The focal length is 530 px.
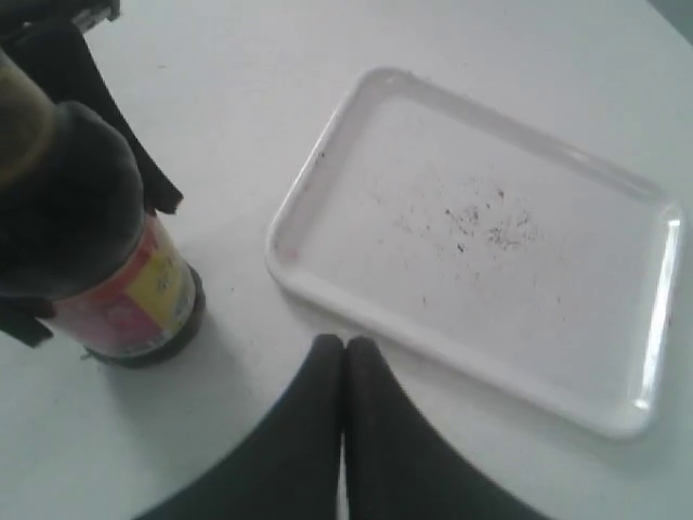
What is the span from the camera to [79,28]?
0.199 m

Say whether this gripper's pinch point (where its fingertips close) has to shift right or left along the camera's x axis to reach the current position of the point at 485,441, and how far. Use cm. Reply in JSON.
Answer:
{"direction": "right", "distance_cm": 8.2}

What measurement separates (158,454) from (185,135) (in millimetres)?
201

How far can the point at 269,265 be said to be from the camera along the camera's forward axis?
0.331 metres

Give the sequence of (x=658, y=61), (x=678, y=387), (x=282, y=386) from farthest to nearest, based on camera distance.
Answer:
1. (x=658, y=61)
2. (x=678, y=387)
3. (x=282, y=386)

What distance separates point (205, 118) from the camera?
372 millimetres

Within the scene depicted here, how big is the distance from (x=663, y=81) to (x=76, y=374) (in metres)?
0.493

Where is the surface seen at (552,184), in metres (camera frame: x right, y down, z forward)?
(0.152, -0.039, 0.392)

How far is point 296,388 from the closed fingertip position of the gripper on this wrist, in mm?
29

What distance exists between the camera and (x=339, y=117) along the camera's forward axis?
15.24 inches

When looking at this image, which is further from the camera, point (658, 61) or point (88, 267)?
point (658, 61)

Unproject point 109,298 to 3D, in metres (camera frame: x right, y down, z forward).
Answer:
(-0.088, 0.023, 0.202)

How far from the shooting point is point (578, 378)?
33.4 centimetres

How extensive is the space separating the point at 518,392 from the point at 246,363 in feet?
0.536

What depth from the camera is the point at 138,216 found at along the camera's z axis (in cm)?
18.1

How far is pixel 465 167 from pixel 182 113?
0.667 ft

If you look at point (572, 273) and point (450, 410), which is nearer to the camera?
point (450, 410)

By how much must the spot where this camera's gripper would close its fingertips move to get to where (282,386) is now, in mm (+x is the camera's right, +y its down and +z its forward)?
(-36, 54, 188)

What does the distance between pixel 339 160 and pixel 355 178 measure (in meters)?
0.017

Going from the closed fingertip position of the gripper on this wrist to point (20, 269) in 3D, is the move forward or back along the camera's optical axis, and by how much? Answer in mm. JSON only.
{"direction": "forward", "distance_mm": 33}

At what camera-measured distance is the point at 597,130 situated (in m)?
0.423

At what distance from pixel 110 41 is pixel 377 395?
1.253 ft

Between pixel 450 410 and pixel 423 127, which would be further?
pixel 423 127

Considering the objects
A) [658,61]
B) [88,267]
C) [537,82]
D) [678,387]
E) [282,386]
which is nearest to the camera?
[88,267]

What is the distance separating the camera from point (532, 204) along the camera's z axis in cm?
38.2

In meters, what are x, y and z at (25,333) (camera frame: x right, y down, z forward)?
(-0.121, 0.036, 0.204)

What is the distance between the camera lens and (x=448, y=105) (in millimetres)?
405
